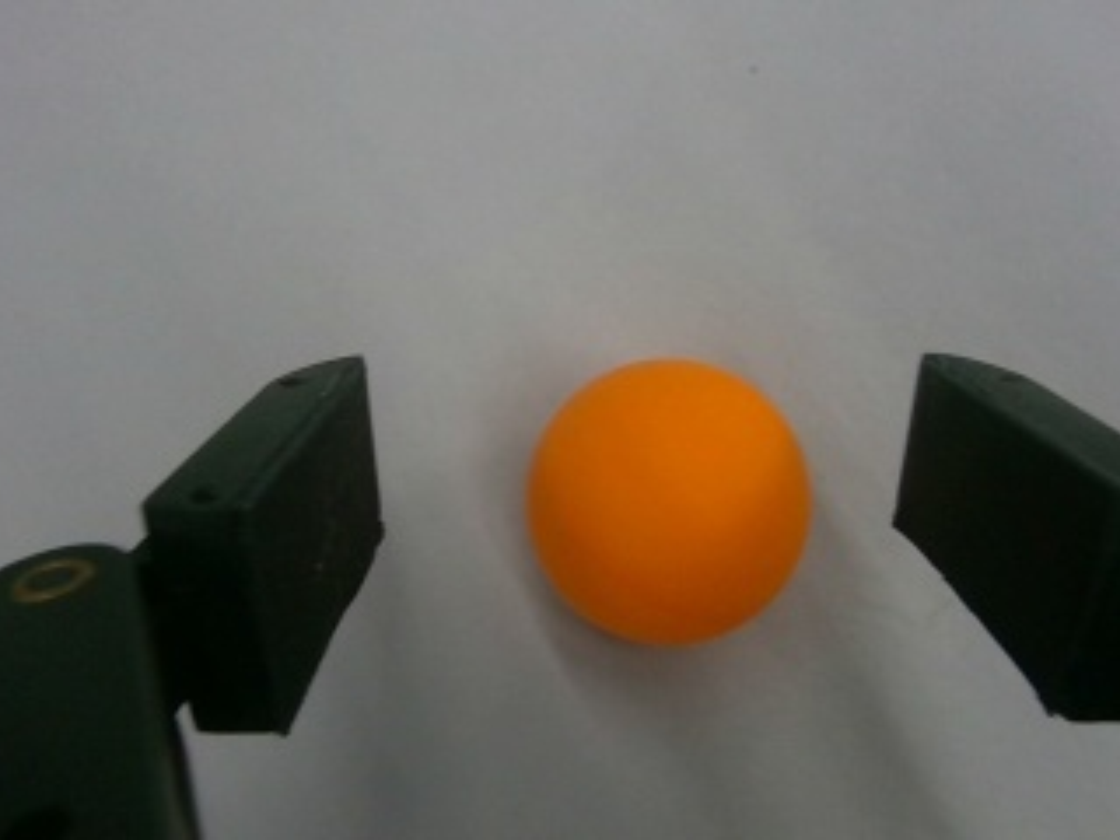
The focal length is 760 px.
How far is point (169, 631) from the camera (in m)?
0.068
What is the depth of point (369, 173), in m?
0.140
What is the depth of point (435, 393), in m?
0.133
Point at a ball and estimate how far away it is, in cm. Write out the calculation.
Location: (670, 502)
Opposite edges: (668, 358), (668, 645)
Span in pixels = 645 - 358 = 287 px
Physical span ≈ 4.0 cm
Distance = focal length * physical span / span in pixels = 760 * 4.0 / 287 = 10.6 cm
